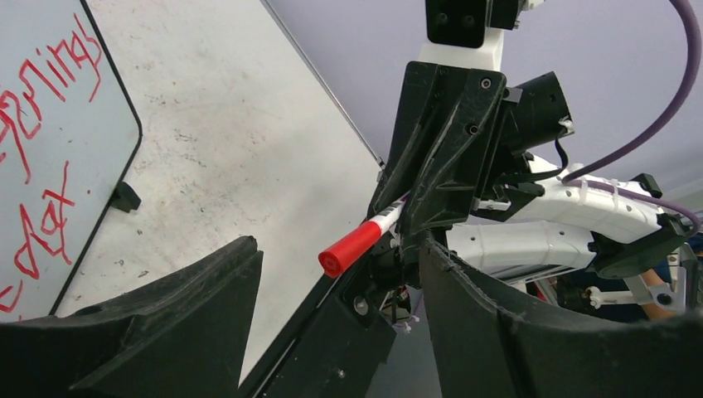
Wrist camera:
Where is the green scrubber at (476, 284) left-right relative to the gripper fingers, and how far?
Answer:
I can't see the green scrubber here.
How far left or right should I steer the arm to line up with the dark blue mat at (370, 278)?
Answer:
I can't find the dark blue mat in this picture.
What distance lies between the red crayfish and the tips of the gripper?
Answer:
The camera can't see the red crayfish from here.
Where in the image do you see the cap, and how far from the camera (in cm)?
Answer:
(355, 247), 15.4 cm
